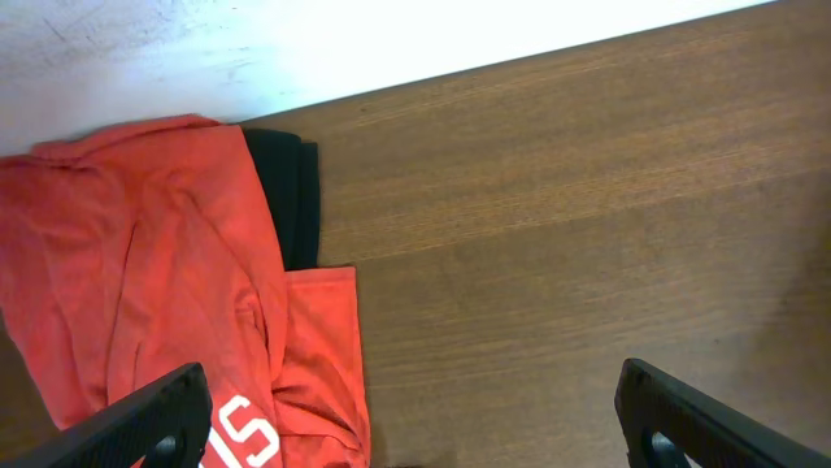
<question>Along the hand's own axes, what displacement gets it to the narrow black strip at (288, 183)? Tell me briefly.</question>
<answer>Move 10.8 cm left, 4.7 cm down and 27.0 cm forward.</answer>
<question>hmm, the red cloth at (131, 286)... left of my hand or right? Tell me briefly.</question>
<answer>Left, judging by the image.</answer>
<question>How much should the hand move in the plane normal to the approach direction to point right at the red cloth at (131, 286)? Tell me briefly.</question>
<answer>Move 22.8 cm left and 11.3 cm down.</answer>
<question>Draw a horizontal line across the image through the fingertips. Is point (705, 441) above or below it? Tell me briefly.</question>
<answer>In the image, point (705, 441) is below the fingertips.</answer>
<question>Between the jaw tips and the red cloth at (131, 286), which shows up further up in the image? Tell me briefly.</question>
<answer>The red cloth at (131, 286) is further up in the image.</answer>
